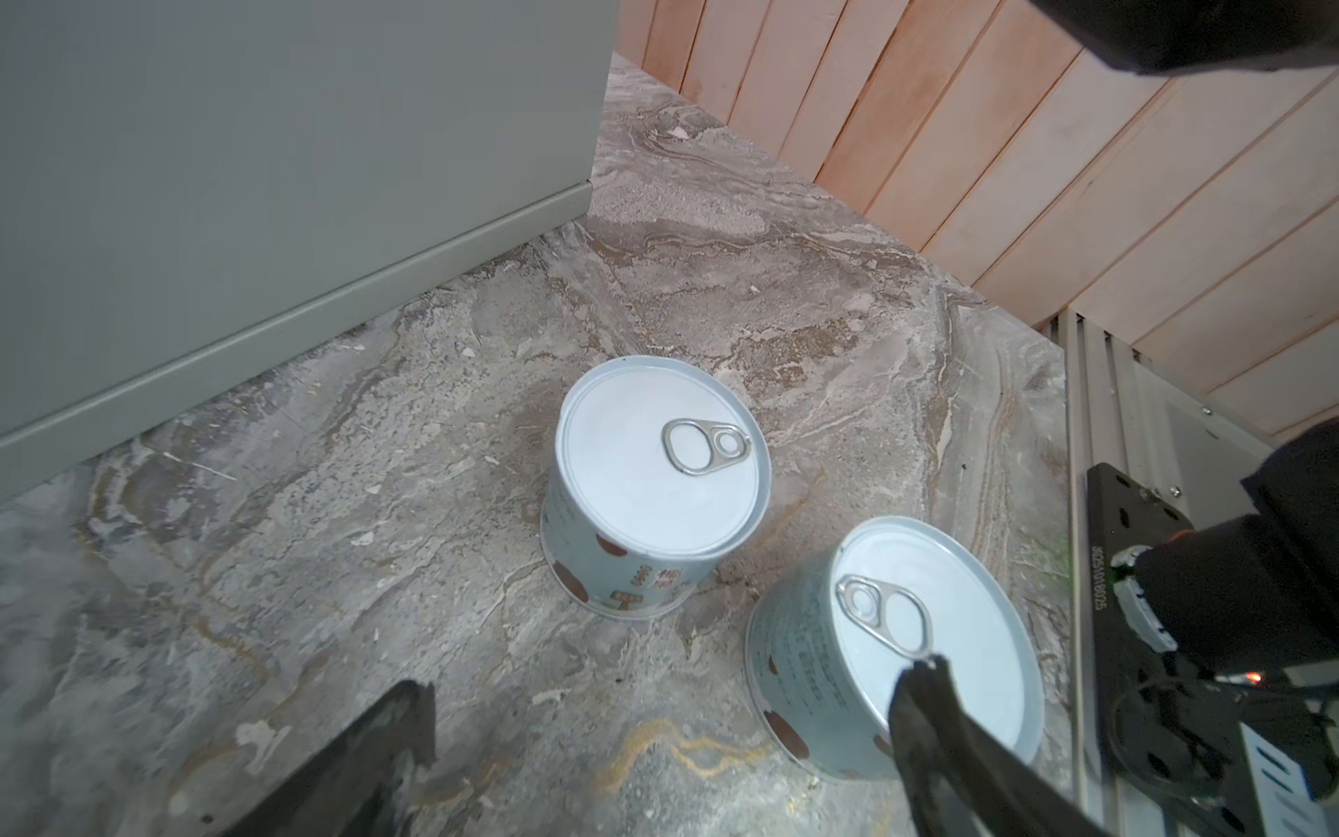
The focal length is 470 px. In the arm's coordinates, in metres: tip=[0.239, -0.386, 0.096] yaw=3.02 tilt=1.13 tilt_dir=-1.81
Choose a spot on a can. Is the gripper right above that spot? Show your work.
Can: at (657, 495)
Spot straight below the gripper: (587, 750)
Gap right in the image: about 0.008 m
Gap up in the image: about 0.058 m
Image right, in the arm's axes = (cos(yaw), sin(yaw)) = (cos(3.02), sin(3.02)) = (-0.993, 0.121)
Image up, in the arm's axes = (-sin(yaw), cos(yaw)) = (-0.121, -0.993)
Move = gap right * image right + gap up * image up = 0.008 * (-0.993, 0.121) + 0.058 * (-0.121, -0.993) = (-0.015, -0.057) m
New position = tip + move = (0.239, -0.386) + (-0.015, -0.057) = (0.224, -0.443) m
Distance to move = sqrt((-0.015)^2 + (-0.057)^2) = 0.059 m
Lined up (within 0.02 m)? 0.059 >= 0.02, so no
